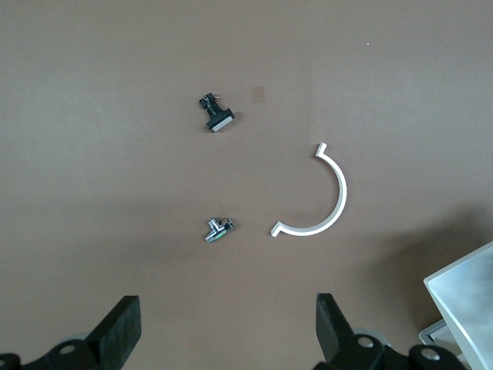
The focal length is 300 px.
(1) If the jaws kept going straight ahead, would they pass within 0.05 metres of the white curved strip? Format: JSON
Solution: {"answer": false}
(2) Advance the TCP 0.9 metres along its approach direction: would it remain short of the white curved strip? Format: JSON
Solution: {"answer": false}
